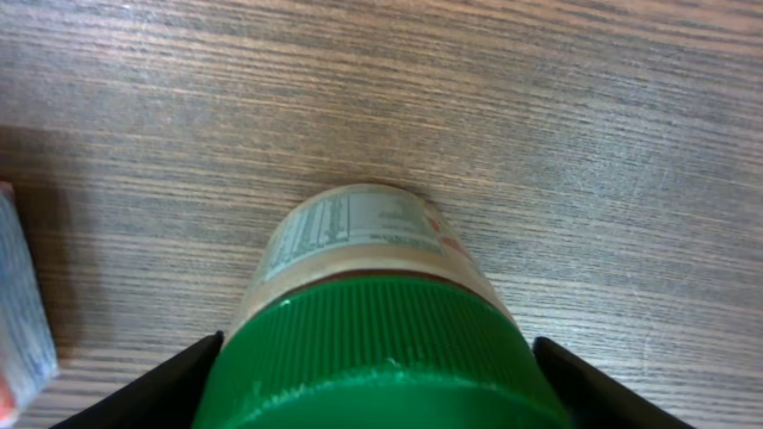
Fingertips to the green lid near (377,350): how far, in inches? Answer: 1.6
